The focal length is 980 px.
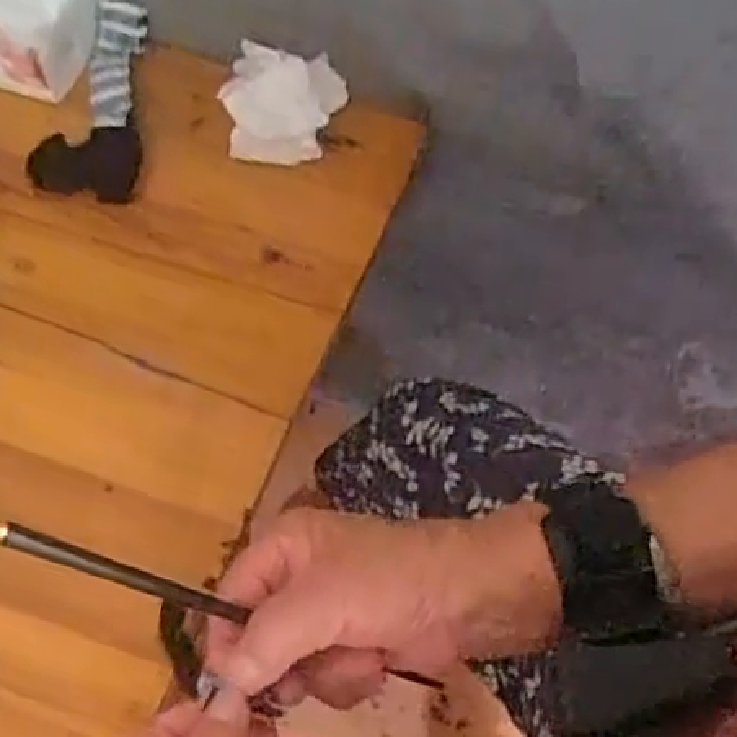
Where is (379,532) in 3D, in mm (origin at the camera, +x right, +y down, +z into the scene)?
(4, 64, 371)

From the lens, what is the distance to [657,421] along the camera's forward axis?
924mm

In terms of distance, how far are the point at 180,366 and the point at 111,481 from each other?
9.0 cm

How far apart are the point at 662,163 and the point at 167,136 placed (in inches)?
13.62

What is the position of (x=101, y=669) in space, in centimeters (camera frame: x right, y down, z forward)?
(-14.8, 16.8, 52.3)

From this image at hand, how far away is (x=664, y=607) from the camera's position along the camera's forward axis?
1.163 ft

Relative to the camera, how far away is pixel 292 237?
2.226 ft

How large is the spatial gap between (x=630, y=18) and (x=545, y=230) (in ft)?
0.641

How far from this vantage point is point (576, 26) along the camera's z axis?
0.634m

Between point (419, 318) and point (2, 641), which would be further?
point (419, 318)

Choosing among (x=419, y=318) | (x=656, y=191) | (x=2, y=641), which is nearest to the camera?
(x=2, y=641)

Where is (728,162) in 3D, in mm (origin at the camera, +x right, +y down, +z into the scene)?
(235, -132, 668)

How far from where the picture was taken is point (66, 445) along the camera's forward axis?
1.941 ft

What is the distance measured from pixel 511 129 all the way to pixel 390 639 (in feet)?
1.476

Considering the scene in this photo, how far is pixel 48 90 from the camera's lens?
0.720 m

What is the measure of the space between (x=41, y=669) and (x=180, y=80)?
43.4 cm

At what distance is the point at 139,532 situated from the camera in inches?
22.30

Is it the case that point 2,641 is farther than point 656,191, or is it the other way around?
point 656,191

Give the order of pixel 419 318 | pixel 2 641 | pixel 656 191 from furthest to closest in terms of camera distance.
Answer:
pixel 419 318
pixel 656 191
pixel 2 641

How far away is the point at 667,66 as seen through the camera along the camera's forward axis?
63.5cm

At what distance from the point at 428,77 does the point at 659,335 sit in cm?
30.1

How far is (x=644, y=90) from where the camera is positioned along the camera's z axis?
2.142ft
